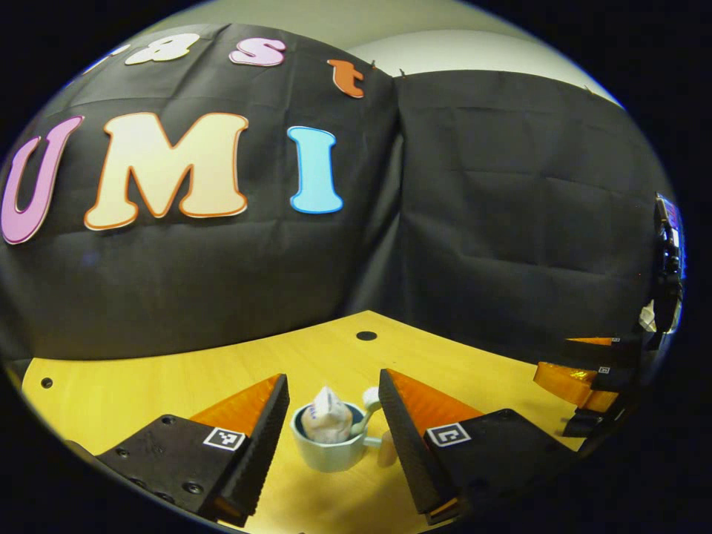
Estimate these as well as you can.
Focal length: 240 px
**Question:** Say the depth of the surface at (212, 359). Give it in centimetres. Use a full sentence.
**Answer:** The distance from the camera to the surface at (212, 359) is 39.0 centimetres.

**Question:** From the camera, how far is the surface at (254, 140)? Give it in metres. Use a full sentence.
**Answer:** The range from the camera to the surface at (254, 140) is 0.446 metres.

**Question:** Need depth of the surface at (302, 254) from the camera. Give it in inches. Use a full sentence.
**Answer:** The camera is separated from the surface at (302, 254) by 22.8 inches.

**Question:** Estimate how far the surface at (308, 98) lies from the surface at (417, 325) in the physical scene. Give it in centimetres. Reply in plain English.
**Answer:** Straight-line distance, the surface at (417, 325) to the surface at (308, 98): 96.1 centimetres.

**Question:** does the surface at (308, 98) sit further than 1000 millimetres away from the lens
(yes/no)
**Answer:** No.

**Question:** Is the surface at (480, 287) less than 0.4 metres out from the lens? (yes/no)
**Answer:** No.

